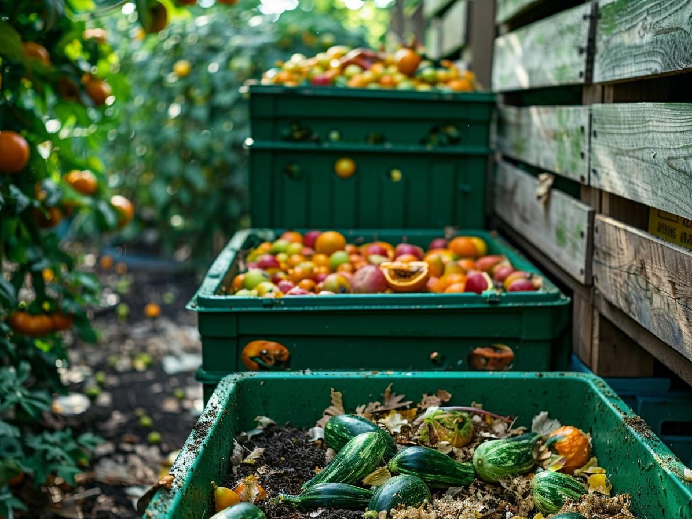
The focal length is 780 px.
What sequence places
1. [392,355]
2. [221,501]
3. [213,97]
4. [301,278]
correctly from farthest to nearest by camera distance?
[213,97] → [301,278] → [392,355] → [221,501]

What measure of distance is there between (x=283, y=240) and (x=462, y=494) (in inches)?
70.1

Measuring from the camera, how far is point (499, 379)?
2134 millimetres

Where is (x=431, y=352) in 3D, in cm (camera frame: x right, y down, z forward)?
(27, 30, 249)

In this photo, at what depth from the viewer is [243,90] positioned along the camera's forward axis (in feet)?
11.7

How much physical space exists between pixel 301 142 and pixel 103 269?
163 inches

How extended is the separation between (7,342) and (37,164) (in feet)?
2.44

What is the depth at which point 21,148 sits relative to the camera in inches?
114

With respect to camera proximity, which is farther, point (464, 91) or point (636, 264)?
point (464, 91)

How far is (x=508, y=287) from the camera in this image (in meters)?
2.67

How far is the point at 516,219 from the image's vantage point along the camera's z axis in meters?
3.51

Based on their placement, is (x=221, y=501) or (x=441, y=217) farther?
(x=441, y=217)

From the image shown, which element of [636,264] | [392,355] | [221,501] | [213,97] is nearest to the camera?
[221,501]

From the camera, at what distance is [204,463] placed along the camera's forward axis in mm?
1679

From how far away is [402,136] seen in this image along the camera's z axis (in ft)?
12.0

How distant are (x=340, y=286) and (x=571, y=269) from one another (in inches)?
31.5

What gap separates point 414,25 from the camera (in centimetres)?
740

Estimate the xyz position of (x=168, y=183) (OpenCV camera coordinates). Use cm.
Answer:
(-148, -63, 654)

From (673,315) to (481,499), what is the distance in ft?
2.12

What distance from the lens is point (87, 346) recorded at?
5.26 meters

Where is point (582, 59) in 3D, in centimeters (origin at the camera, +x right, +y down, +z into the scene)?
(76, -64, 249)

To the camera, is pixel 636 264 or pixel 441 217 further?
pixel 441 217

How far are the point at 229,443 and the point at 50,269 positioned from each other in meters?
1.76
